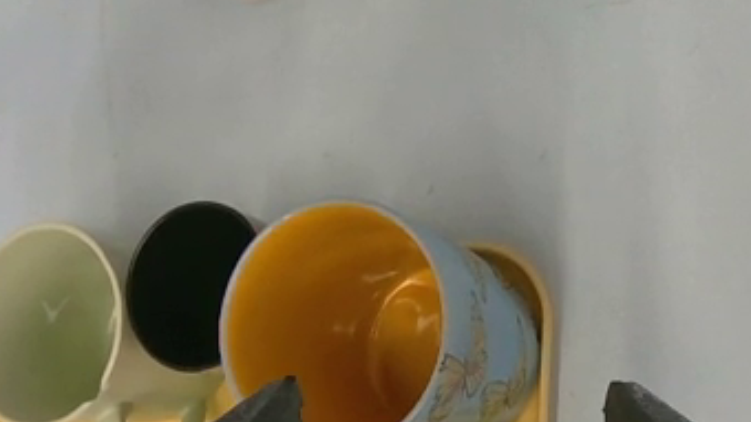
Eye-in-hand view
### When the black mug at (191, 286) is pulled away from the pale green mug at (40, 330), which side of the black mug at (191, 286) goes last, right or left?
left

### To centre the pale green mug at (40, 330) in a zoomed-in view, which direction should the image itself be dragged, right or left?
right

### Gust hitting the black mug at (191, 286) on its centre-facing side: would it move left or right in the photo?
left

